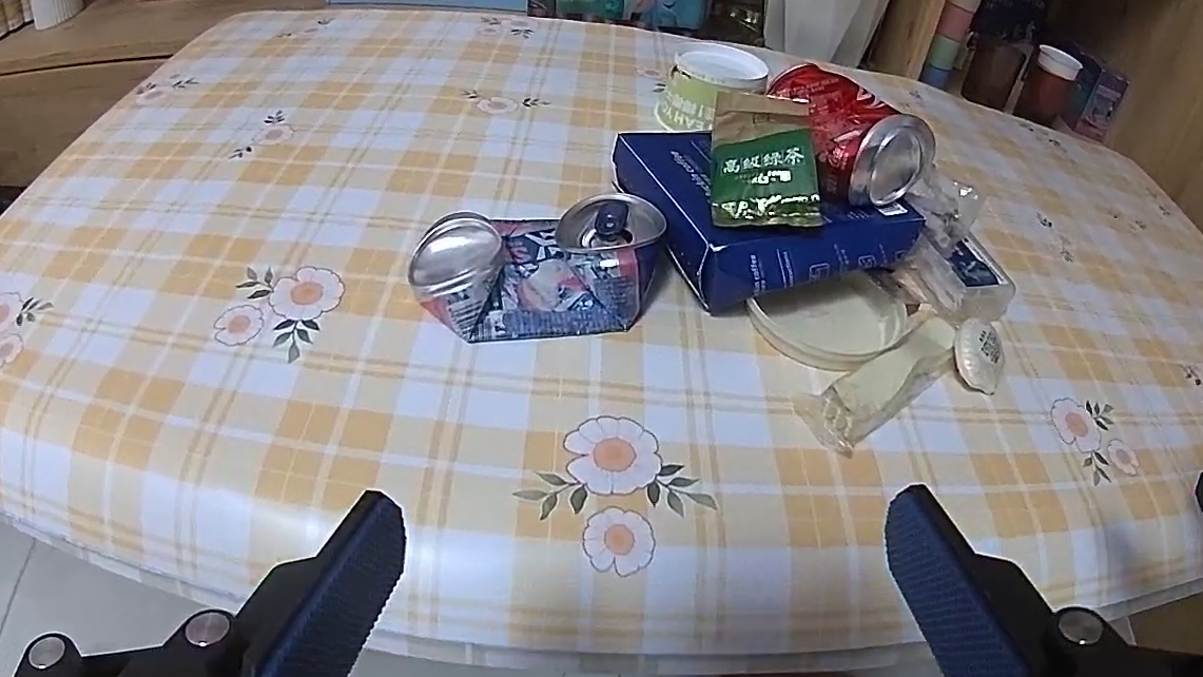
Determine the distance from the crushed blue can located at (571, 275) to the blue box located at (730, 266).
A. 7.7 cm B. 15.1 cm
A
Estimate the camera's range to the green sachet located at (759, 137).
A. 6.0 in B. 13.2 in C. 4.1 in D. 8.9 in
B
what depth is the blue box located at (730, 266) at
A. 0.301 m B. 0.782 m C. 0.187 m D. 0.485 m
A
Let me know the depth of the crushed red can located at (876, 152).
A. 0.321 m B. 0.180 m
A
